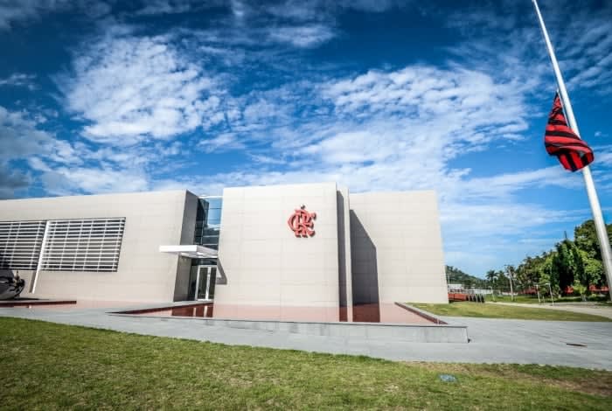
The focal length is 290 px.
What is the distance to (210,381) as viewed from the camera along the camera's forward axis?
4.94 meters

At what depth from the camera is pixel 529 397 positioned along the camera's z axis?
470 cm

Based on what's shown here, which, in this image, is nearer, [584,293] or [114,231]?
[114,231]

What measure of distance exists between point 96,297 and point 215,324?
53.4ft

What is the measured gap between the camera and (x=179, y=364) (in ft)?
18.9

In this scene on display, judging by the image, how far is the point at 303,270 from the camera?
18672mm

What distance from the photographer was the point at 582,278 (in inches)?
1350

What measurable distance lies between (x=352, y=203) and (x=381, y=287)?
7.29 meters

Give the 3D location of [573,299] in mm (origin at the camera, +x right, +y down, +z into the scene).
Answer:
(37679, 13259, 40344)

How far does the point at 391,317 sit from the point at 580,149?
973cm

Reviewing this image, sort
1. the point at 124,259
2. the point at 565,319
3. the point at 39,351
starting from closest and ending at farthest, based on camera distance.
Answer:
1. the point at 39,351
2. the point at 565,319
3. the point at 124,259

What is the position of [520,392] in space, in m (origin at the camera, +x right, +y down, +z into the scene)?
(3.69, 3.21, 4.91)

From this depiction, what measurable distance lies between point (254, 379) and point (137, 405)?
1864 millimetres

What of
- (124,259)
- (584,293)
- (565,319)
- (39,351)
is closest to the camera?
(39,351)

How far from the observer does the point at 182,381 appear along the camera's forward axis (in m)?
4.87

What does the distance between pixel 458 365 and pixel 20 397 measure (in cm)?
794

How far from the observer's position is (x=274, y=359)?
6395 millimetres

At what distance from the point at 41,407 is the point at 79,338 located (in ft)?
14.1

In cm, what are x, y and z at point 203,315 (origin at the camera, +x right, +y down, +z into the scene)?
(-466, 498, 1298)

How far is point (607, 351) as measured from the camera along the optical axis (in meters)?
8.23

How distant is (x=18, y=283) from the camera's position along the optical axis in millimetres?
20125

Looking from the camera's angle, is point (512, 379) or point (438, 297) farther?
point (438, 297)

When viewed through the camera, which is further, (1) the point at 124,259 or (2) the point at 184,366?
(1) the point at 124,259
